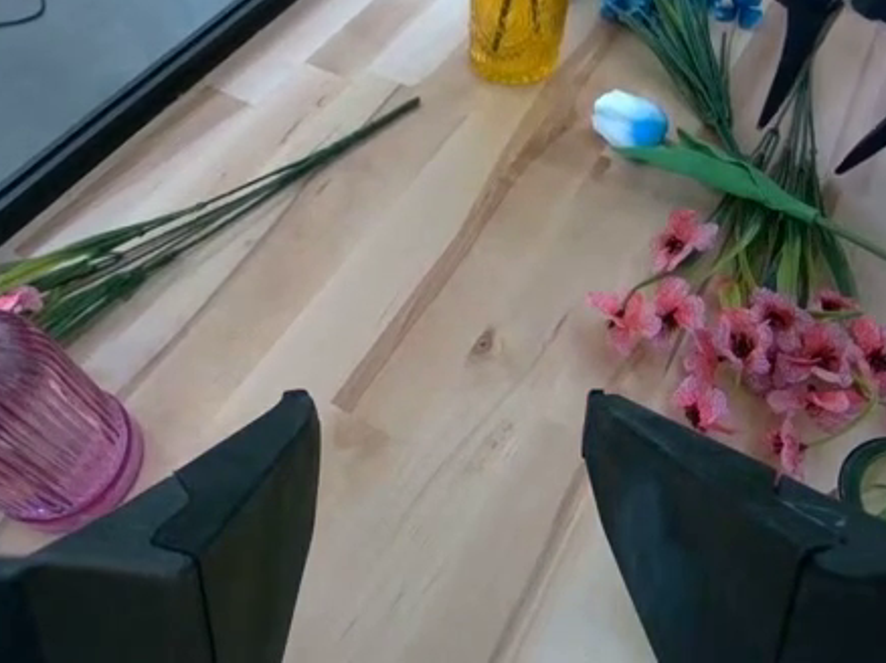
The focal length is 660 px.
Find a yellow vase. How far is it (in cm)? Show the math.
Location: (537, 5)
Opposite edges: (472, 7), (565, 11)
Size in pixels = √((565 - 472)² + (11 - 7)²) = 93 px
True size ≈ 5.9 cm
Depth = focal length · true size / size in pixels = 660 · 5.9 / 93 = 41.9 cm
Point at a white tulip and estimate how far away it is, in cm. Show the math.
Location: (630, 120)
Opposite edges: (593, 118), (666, 118)
Size in pixels = 666 - 593 = 73 px
True size ≈ 4.1 cm
Depth = focal length · true size / size in pixels = 660 · 4.1 / 73 = 37.1 cm
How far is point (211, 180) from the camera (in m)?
0.408
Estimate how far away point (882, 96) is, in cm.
42.0
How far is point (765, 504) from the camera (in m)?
0.067
